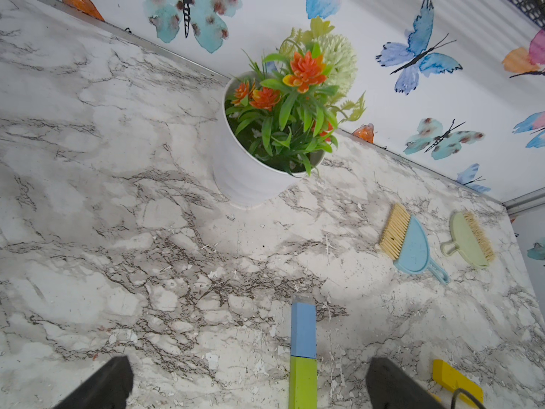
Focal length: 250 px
If the hand keeps moving straight where it points, how far until the fingertips are level with the blue block @ column 302, row 310 in centimetres?
Answer: 18.0 centimetres
If the hand keeps moving straight where it points, how far until the fingertips are level with the matte lime-green block @ column 304, row 365 in centimetres?
Answer: 13.4 centimetres
If the hand keeps moving straight where it points, how far until the fingertips are level with the potted plant @ column 285, row 107 in centimetres?
Answer: 14.8 centimetres
vertical offset, wrist-cam image, gripper line to the potted plant @ column 285, row 107
Measure in centimetres.
Answer: up: 7.8 centimetres
How far must I translate sideways so my jaws align with the matte lime-green block @ column 304, row 365 in centimetres?
Answer: right: 6.9 centimetres
Align with the blue block @ column 302, row 310: left or right?
Answer: right
How far laterally do the gripper fingers have to travel to be aligned with the potted plant @ column 285, row 107 in centimetres?
Answer: right: 2.9 centimetres
